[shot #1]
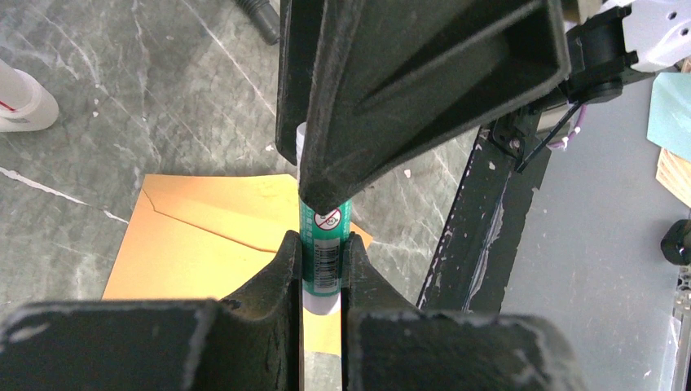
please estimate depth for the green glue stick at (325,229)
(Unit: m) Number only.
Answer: 0.121
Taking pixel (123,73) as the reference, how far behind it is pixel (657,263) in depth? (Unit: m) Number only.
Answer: 0.300
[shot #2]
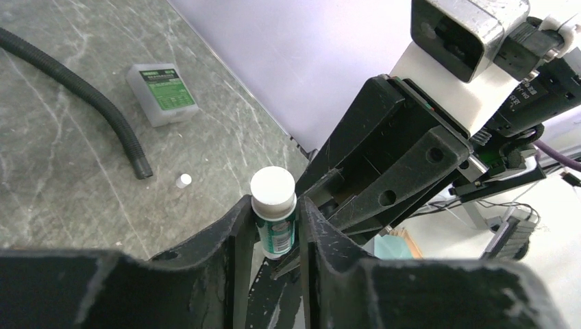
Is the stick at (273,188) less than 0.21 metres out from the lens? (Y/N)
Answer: Y
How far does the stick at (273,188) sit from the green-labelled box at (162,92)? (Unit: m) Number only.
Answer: 0.476
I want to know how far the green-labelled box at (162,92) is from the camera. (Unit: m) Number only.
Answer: 0.523
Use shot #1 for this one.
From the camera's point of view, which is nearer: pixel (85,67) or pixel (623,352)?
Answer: pixel (85,67)
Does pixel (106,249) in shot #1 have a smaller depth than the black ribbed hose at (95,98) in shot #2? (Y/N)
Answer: Y
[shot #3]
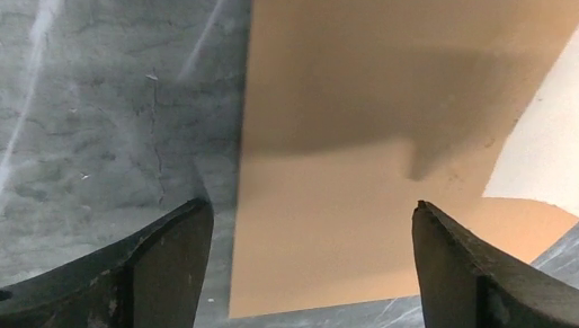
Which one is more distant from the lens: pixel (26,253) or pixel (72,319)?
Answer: pixel (26,253)
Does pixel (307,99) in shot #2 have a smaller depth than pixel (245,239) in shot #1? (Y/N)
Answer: N
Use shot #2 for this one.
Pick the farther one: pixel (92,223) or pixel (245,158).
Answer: pixel (245,158)
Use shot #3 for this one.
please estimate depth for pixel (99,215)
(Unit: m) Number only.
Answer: 0.149
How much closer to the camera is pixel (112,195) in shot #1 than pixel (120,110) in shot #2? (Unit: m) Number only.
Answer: 0.210
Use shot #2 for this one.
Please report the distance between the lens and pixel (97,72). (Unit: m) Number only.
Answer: 0.499
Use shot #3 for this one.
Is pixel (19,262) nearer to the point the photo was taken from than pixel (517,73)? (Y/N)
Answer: N
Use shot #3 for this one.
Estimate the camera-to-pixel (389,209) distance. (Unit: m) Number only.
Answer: 0.173
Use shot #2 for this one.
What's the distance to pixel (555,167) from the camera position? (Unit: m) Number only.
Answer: 0.650
